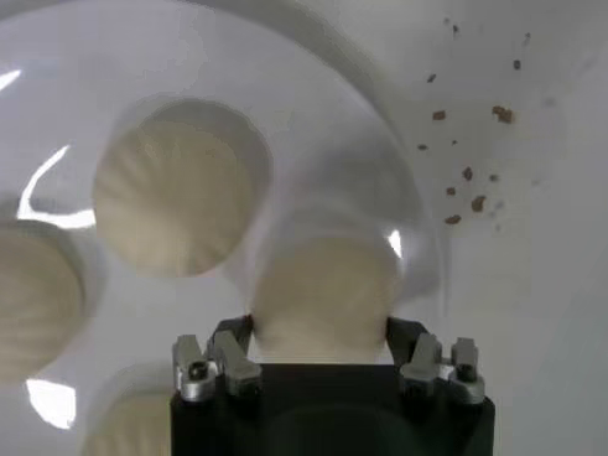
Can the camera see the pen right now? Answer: No
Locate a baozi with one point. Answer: (326, 295)
